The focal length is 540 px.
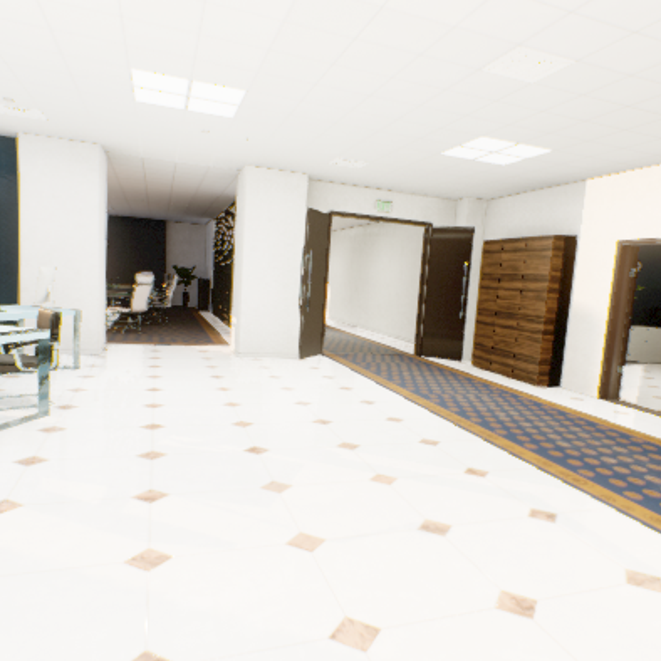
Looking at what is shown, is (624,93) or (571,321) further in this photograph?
(571,321)

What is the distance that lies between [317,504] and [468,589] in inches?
44.0

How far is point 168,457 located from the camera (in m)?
3.92

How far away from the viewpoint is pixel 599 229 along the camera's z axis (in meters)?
7.20

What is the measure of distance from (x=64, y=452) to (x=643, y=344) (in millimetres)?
11405

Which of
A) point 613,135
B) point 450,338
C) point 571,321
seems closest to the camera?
point 613,135

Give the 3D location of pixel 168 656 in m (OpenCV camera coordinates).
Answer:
(-0.56, 1.15, 1.88)

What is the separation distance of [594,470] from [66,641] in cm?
367

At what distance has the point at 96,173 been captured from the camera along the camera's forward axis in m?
7.98

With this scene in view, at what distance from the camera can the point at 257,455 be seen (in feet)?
13.3

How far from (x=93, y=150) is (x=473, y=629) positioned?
26.1 ft

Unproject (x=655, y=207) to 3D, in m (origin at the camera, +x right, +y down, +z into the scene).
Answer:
(3.99, -1.50, 6.36)

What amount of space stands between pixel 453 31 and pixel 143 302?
29.1 ft

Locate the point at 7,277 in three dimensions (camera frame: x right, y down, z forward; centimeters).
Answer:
(-462, -74, 815)

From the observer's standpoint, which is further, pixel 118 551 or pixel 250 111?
pixel 250 111

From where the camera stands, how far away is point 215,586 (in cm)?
232

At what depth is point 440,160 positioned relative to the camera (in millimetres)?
7075

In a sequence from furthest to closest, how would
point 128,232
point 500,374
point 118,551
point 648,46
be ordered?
1. point 128,232
2. point 500,374
3. point 648,46
4. point 118,551

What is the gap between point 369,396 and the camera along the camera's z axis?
634 cm

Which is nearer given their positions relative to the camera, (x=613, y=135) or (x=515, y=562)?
(x=515, y=562)

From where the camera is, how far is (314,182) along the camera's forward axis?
30.5ft

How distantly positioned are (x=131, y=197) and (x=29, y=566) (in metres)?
12.6

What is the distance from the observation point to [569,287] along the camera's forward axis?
25.0 ft
